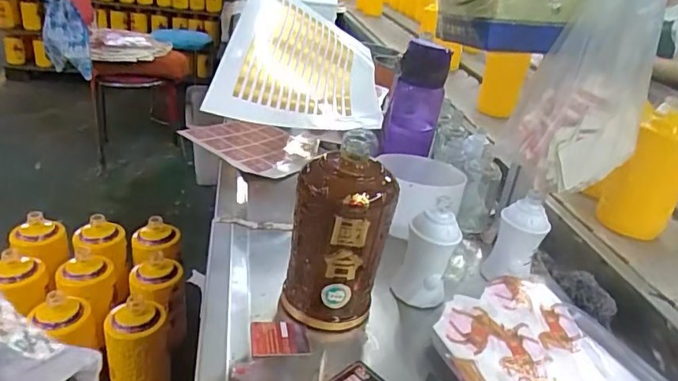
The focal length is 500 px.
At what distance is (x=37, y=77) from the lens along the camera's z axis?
238.2cm

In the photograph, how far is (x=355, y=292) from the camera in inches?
18.74

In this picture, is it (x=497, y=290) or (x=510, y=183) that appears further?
(x=510, y=183)

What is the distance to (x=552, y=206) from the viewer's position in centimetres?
67.3

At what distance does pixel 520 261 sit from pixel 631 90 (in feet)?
0.712

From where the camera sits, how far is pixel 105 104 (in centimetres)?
213.6

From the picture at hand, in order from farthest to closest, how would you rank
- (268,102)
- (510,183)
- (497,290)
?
1. (268,102)
2. (510,183)
3. (497,290)

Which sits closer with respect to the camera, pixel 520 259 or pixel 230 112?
pixel 520 259

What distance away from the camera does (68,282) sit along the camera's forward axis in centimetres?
82.8

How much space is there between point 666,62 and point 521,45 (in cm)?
156.6

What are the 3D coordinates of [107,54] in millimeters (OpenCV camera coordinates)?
(-793, -466, 1746)

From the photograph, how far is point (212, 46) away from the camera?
210.9 centimetres

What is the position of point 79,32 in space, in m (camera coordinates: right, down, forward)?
(-0.831, -0.507, 1.635)

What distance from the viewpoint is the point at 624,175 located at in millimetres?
653

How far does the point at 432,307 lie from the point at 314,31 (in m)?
0.559

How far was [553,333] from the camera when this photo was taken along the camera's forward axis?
1.708ft

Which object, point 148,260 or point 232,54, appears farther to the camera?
point 148,260

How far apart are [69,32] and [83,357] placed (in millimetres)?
1647

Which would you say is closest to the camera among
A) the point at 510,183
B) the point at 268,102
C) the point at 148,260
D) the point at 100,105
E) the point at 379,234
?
the point at 379,234

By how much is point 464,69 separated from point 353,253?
1029 millimetres

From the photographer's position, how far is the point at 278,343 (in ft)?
1.534

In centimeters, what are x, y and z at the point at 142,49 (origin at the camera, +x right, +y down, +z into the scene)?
(-69.0, -49.6, 178.2)

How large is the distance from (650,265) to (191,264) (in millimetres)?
1278
